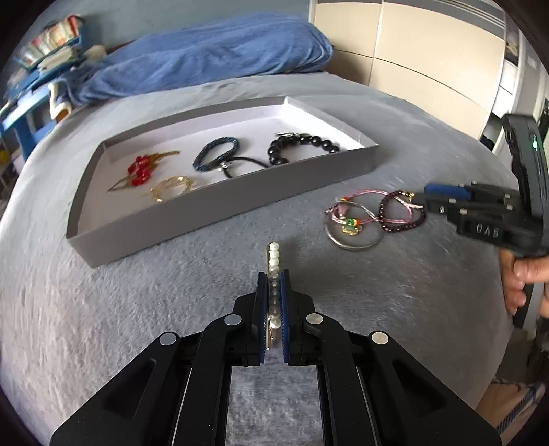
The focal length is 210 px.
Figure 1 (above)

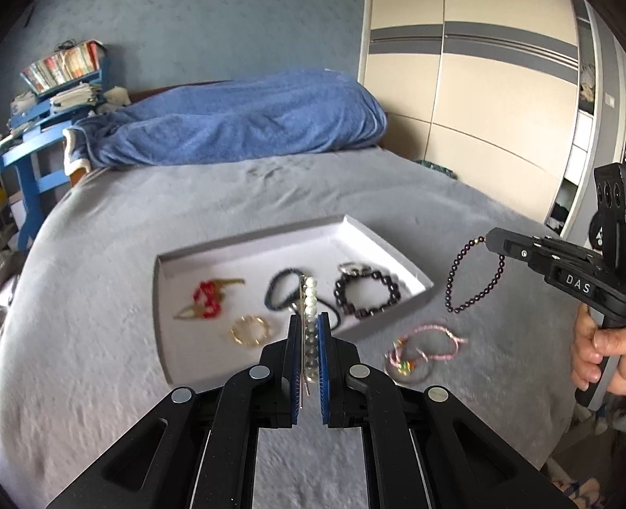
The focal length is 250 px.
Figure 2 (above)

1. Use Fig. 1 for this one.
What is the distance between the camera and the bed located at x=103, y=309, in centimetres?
10.1
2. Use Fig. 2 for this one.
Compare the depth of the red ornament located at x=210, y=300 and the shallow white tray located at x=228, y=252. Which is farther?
shallow white tray
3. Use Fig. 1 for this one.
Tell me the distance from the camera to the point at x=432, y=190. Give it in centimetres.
18.6
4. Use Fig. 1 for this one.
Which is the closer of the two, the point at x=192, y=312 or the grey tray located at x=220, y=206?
point at x=192, y=312
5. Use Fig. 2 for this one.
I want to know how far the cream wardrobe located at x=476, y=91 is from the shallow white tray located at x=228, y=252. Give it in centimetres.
152.9
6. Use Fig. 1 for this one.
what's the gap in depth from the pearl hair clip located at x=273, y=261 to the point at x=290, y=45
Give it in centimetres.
58.1
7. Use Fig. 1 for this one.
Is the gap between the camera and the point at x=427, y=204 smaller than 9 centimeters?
no
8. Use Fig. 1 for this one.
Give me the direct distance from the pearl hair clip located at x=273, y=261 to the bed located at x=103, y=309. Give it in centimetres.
12.5
